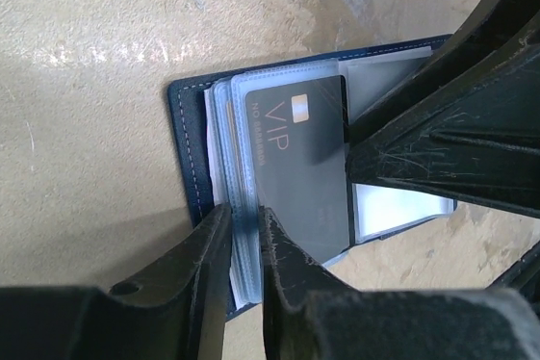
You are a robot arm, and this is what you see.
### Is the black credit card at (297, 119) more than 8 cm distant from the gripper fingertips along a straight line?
no

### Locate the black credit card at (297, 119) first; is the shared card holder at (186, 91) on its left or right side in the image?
left

